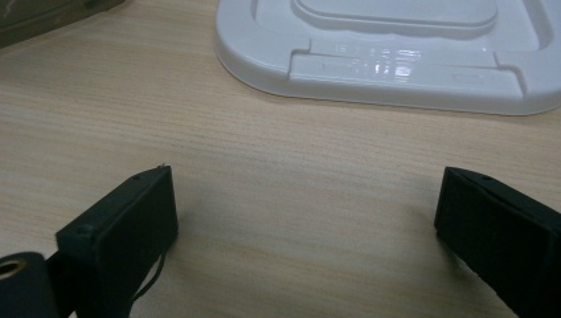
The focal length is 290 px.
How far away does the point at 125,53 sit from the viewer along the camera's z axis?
13.7 cm

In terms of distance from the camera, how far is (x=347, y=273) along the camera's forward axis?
9.1 centimetres

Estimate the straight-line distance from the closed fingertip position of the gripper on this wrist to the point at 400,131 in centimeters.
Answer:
4.4

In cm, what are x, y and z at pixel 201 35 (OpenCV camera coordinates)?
(-3.9, -6.2, 14.3)

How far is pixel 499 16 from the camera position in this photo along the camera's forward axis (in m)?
0.138

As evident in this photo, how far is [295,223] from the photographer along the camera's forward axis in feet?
0.323

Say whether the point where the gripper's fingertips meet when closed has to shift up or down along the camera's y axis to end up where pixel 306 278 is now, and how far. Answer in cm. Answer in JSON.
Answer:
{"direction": "down", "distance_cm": 3.1}

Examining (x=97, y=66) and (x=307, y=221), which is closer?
(x=307, y=221)

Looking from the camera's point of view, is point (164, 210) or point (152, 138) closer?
point (164, 210)

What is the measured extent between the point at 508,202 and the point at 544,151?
72mm

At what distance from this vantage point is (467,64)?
0.121 m

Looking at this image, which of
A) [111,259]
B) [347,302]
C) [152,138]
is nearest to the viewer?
[111,259]

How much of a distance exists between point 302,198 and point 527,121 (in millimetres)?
101

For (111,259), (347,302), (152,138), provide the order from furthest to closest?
1. (152,138)
2. (347,302)
3. (111,259)

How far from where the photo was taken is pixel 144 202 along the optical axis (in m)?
0.062

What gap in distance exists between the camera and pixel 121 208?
56 millimetres

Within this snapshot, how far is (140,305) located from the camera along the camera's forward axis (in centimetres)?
8.6

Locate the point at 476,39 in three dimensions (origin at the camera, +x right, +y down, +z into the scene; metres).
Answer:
(0.091, -0.055, 0.131)

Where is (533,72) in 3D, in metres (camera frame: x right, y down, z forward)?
(0.103, -0.035, 0.116)

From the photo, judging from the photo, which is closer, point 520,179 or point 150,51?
point 520,179

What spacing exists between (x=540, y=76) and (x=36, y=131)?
0.205m

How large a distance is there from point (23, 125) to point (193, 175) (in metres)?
0.077

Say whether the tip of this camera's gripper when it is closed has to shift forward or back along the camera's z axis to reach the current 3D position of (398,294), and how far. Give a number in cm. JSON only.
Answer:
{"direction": "back", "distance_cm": 2.4}

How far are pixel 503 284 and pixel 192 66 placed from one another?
5.29 inches

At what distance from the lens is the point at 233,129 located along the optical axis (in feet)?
0.382

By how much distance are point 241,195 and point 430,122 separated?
0.082 metres

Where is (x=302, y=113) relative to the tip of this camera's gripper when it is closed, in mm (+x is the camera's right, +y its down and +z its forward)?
(0, -26, 8)
